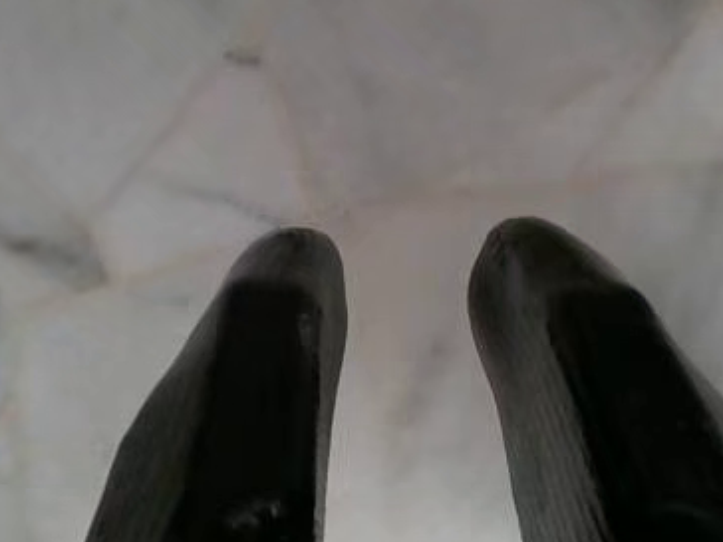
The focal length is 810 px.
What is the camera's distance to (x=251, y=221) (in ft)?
2.373

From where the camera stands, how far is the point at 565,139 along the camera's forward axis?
70.3 centimetres

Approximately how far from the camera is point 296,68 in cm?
73.4

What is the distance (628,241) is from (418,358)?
20.6 cm

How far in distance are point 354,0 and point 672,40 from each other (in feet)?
0.947

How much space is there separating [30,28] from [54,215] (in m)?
0.198

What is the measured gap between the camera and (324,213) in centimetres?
71.8

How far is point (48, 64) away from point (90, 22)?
59 millimetres

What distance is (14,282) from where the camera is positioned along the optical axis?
0.750 metres

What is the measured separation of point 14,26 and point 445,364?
0.540m

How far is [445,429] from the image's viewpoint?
2.292ft

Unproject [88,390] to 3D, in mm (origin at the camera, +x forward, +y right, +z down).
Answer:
(726, -244, 106)

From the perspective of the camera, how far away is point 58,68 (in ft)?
2.550

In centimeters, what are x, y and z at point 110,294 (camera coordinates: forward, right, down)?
(73.2, -22.9, 2.1)

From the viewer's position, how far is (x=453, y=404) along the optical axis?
700 mm

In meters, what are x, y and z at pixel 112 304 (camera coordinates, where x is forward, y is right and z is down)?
(0.731, -0.226, 0.030)

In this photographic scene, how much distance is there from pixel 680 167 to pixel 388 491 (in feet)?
1.223

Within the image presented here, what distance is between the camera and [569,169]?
701 mm
